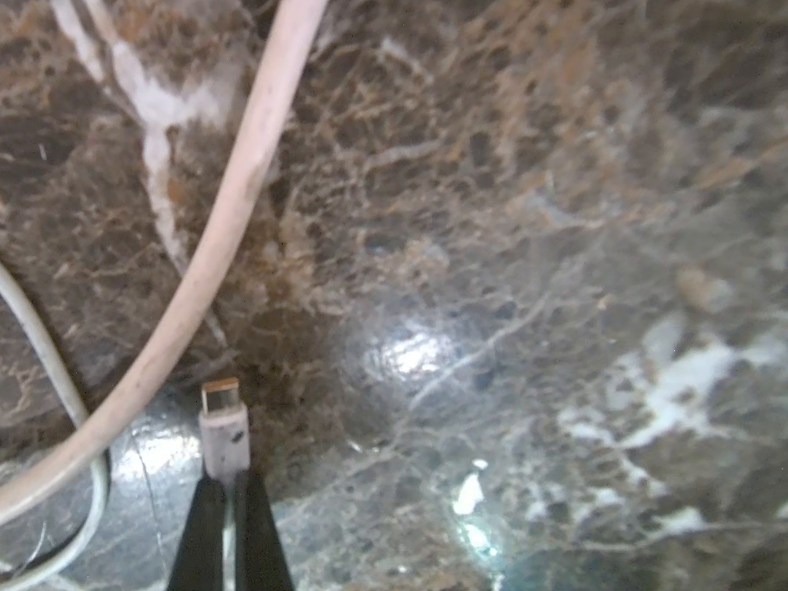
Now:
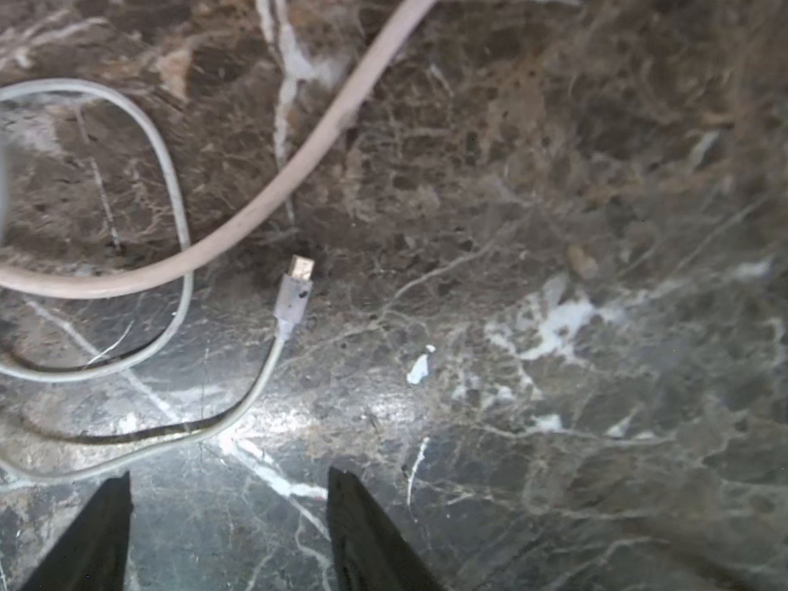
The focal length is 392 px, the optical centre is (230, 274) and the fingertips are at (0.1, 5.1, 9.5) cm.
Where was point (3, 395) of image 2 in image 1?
out of view
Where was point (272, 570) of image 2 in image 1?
out of view
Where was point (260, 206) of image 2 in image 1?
[160, 349]
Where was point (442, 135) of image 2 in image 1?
[429, 152]
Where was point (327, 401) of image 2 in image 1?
[345, 560]
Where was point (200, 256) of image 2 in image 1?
[96, 443]
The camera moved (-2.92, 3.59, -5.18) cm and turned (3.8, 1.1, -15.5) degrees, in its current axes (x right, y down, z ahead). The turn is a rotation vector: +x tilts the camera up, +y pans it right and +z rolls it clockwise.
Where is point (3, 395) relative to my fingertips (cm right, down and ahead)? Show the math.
In image 1: out of view, so can't triangulate
Estimated depth ≈ 16.4 cm
Right of the camera ≈ -9.5 cm
Down from the camera ≈ 4.7 cm
From the fingertips = (right, down, depth) - fingertips = (-9.5, 4.7, 16.4) - (0.1, 5.1, 9.5) = (-9.6, -0.4, 6.9) cm
Between the fingers? no
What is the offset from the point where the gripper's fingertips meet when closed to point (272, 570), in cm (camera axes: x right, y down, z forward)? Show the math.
In image 1: out of view, so can't triangulate
Estimated depth ≈ 16.5 cm
Right of the camera ≈ 1.8 cm
Down from the camera ≈ 11.7 cm
From the fingertips = (right, down, depth) - fingertips = (1.8, 11.7, 16.5) - (0.1, 5.1, 9.5) = (1.7, 6.6, 7.0) cm
Between the fingers? no
